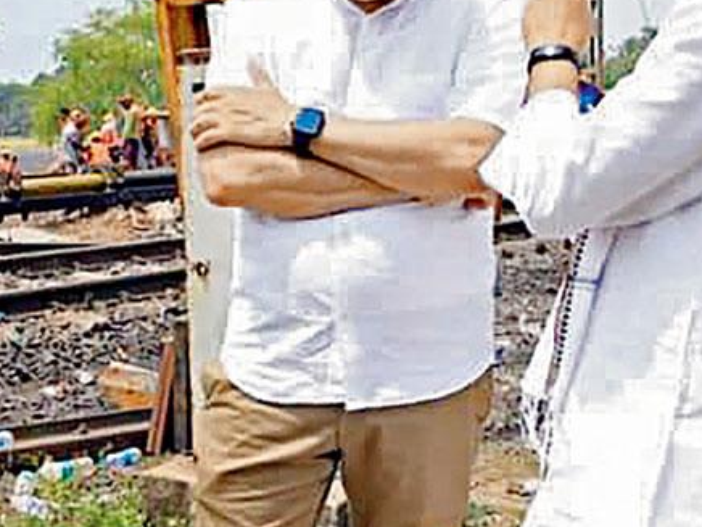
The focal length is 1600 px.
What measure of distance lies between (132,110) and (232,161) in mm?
23829

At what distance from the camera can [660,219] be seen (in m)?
2.13

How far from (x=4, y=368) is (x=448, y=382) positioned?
676 cm

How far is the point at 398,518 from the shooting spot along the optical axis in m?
2.93

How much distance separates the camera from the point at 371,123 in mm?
2745

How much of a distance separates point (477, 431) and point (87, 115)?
26.2 meters

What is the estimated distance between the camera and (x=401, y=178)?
2734 mm

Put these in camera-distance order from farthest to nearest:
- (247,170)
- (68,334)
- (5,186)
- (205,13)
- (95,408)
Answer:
(68,334)
(95,408)
(5,186)
(205,13)
(247,170)

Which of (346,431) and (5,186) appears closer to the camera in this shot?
(346,431)

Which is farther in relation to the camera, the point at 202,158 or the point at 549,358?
the point at 202,158

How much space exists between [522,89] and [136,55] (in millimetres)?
67000

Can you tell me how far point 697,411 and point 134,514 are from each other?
351 cm

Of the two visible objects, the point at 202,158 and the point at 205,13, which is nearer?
the point at 202,158

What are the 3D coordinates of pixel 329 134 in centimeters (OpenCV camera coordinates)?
(-4, -22, 272)

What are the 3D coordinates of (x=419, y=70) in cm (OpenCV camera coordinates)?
(12, -35, 293)

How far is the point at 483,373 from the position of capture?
300 centimetres

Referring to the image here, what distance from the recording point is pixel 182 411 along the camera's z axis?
6.09 metres

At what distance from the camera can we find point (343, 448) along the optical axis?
2.88m

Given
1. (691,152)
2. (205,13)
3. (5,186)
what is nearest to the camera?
(691,152)

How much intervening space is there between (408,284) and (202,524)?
59 centimetres

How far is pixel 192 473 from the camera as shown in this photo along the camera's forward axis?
5323 millimetres

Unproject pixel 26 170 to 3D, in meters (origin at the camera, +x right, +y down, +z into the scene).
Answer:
(-4.91, -1.41, 24.04)

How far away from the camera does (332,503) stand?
16.1 feet
